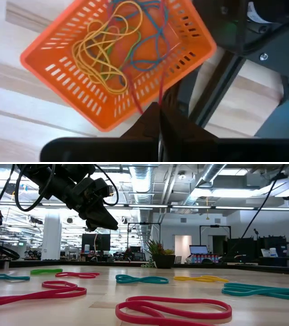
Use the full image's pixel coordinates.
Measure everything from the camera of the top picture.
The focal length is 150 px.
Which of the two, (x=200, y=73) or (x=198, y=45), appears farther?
(x=200, y=73)

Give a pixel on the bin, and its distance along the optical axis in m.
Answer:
(67, 78), 0.165 m

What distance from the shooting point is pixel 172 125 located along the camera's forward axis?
2.81 inches

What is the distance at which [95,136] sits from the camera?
9.53 inches

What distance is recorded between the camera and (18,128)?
0.743 ft

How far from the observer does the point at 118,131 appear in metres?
0.242

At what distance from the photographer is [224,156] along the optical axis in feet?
0.120

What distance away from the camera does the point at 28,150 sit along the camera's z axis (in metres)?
0.243

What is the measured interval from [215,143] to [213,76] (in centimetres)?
19.8

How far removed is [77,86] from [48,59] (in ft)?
0.135

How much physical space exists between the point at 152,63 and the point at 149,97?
0.058 meters

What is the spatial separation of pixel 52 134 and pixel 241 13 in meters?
0.301

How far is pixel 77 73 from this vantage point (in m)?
0.185

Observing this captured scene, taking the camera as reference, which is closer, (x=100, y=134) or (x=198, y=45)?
(x=198, y=45)

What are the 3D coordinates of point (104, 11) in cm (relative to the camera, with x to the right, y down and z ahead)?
(-4.6, -7.9, 16.7)

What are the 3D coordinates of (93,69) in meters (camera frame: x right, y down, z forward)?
(-0.064, -0.014, 0.186)

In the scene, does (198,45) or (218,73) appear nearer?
(198,45)

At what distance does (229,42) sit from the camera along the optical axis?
0.176 metres
